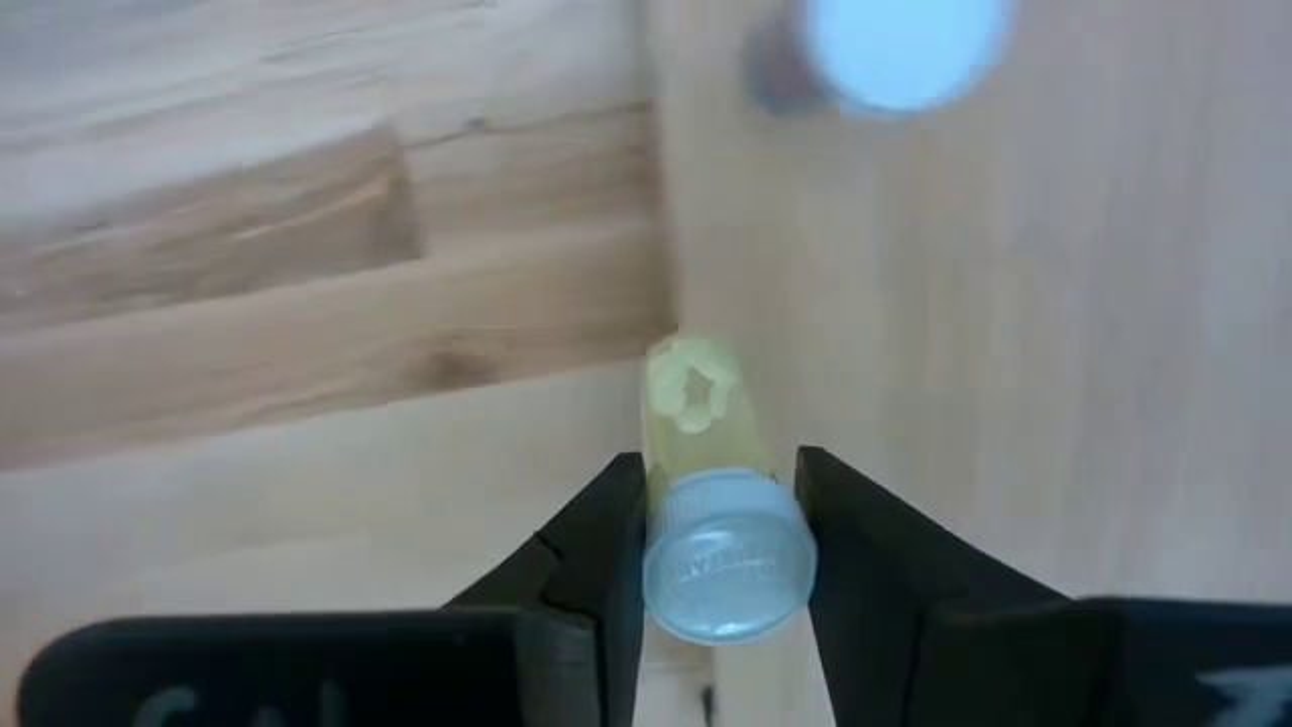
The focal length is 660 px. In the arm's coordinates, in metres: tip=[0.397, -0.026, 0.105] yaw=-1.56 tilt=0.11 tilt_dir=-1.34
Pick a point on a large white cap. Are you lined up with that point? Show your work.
Large white cap: at (729, 568)
Going straight down, the gripper lands at: (712, 484)
Error right in the image ≈ -0.003 m
Error up in the image ≈ 0.002 m
Image right, in the arm's axes = (cos(yaw), sin(yaw)) = (cos(-1.56), sin(-1.56)) = (0.011, -1.000)
Image up, in the arm's axes = (-sin(yaw), cos(yaw)) = (1.000, 0.011)
Move = error right × image right + error up × image up = -0.003 × (0.011, -1.000) + 0.002 × (1.000, 0.011) = (0.002, 0.003) m
Goal = tip + move = (0.397, -0.026) + (0.002, 0.003) = (0.399, -0.023) m
Distance to move = √(0.002² + 0.003²) = 0.004 m
Lined up (within 0.02 m)? 0.004 < 0.02, so yes
